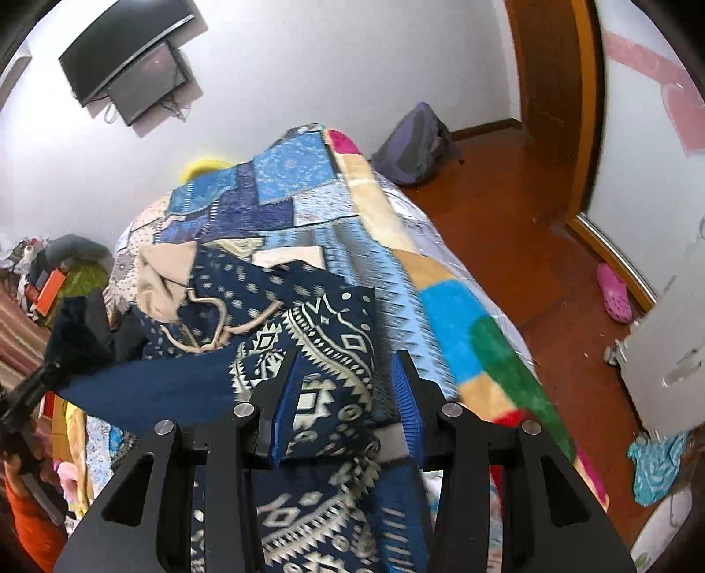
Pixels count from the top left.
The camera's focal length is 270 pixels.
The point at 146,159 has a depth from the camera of 1.045 metres.
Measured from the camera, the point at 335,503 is 0.140 metres away.
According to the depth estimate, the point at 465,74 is 1.144 metres from the camera.
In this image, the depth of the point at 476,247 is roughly 0.962 metres.
